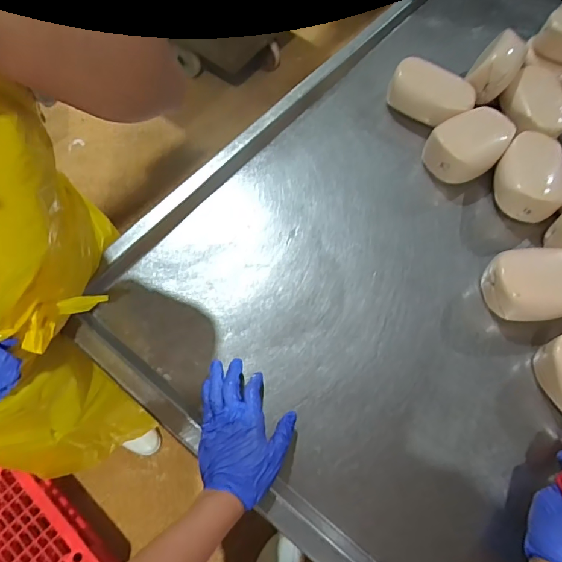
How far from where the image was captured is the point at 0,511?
1.040m

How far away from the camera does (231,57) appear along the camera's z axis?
5.296 feet

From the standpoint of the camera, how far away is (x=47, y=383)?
25.20 inches

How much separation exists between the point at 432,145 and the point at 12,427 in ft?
2.599

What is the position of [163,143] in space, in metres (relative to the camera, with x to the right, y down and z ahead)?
(-0.456, -0.531, 1.720)

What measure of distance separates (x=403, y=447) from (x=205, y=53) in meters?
1.548

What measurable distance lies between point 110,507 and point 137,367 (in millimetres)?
817

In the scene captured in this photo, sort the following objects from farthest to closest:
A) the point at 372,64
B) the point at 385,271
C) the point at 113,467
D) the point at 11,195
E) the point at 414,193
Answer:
the point at 113,467
the point at 372,64
the point at 414,193
the point at 385,271
the point at 11,195

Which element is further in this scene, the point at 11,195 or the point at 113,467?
the point at 113,467

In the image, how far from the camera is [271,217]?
27.53 inches

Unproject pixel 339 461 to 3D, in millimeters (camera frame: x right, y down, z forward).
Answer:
(73, 224, 550)

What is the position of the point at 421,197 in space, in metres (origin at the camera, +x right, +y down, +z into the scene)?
(0.233, -0.138, 0.734)

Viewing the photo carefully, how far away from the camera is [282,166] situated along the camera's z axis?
739 millimetres

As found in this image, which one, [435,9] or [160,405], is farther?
[435,9]

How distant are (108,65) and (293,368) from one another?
0.411m

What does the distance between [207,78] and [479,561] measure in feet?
6.032

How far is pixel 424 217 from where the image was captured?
2.352 feet

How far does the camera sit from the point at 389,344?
0.620 m

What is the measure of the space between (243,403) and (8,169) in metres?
0.338

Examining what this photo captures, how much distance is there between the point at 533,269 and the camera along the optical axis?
67.7 cm

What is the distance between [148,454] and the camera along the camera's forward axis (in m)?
1.243

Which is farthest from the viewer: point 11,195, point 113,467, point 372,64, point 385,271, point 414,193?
point 113,467

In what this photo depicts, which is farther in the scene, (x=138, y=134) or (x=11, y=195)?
(x=138, y=134)
